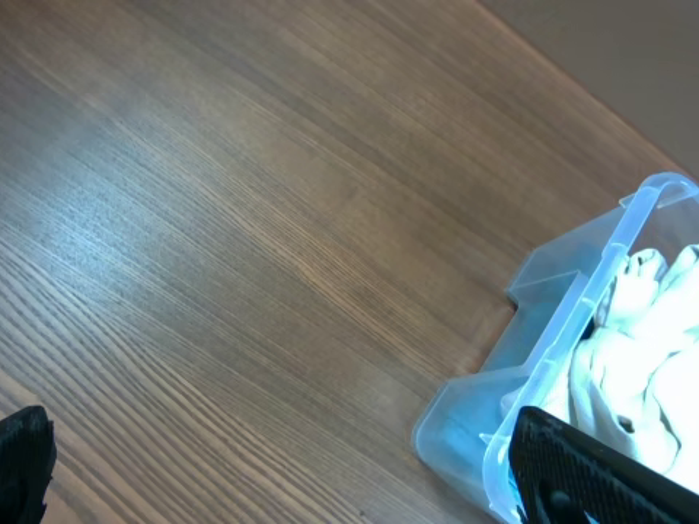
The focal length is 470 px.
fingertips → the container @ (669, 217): 390 millimeters
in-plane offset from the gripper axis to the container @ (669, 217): right: 287 millimeters / down: 51 millimeters
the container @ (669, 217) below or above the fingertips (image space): above
